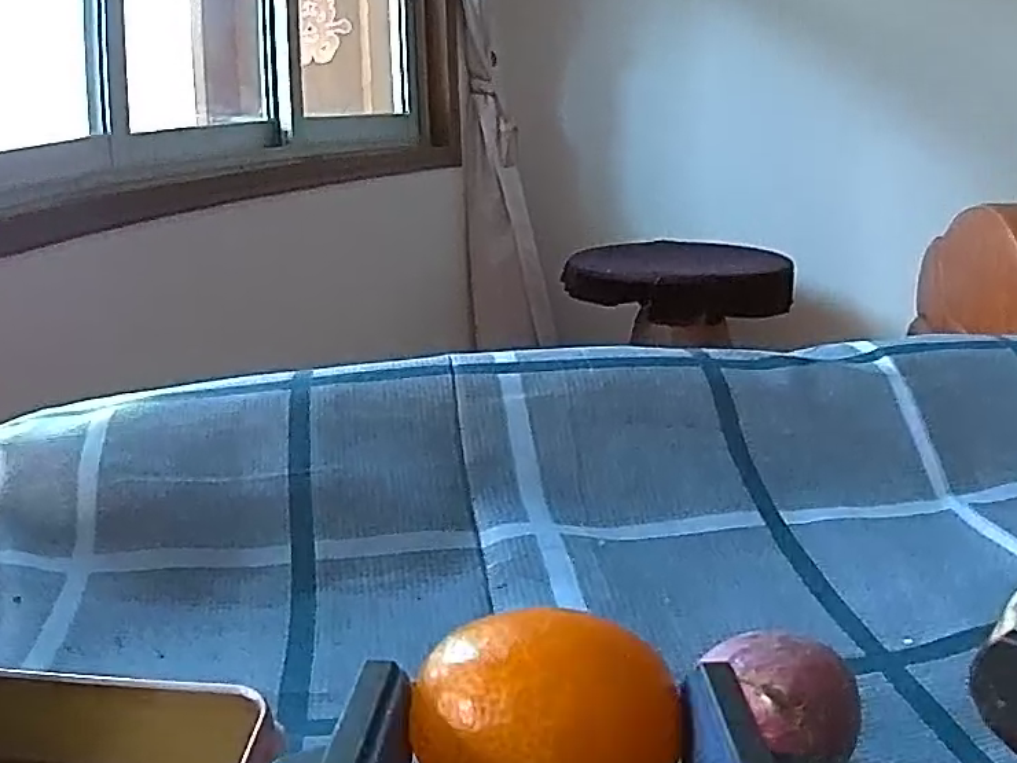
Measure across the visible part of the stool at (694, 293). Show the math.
Real span ≈ 58.9 cm
Edge pixels: (563, 290), (791, 296)
Apparent span = √((791 − 563)² + (296 − 290)²) = 228 px
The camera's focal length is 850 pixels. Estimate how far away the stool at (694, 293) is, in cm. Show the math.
Distance = focal length × real span ÷ apparent span = 850 × 58.9 ÷ 228 = 219.6 cm
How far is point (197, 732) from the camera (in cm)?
20.6
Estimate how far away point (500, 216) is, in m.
2.408
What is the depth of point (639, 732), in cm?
11.0
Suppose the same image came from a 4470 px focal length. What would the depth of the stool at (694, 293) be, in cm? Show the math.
Distance = focal length × real span ÷ apparent span = 4470 × 58.9 ÷ 228 = 1154.8 cm
